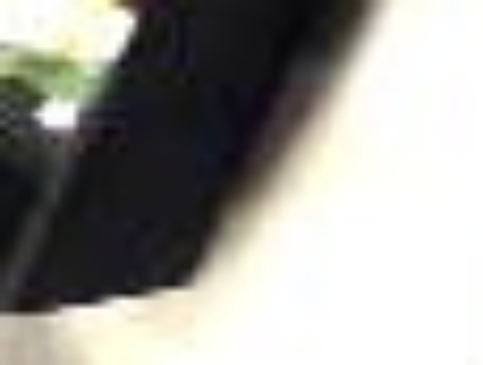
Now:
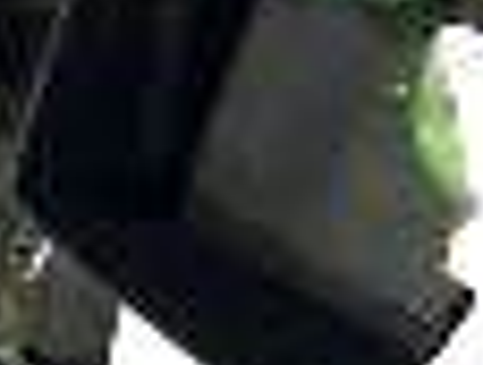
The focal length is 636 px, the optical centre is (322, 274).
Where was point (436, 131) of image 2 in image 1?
out of view
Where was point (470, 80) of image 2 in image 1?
out of view
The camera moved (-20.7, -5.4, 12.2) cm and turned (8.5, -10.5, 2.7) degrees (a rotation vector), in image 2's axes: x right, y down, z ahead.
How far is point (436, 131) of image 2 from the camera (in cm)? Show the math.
Same point in image 1: out of view, so can't triangulate
Depth: about 29.9 cm
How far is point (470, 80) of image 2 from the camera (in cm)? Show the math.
Same point in image 1: out of view, so can't triangulate
Depth: about 29.7 cm
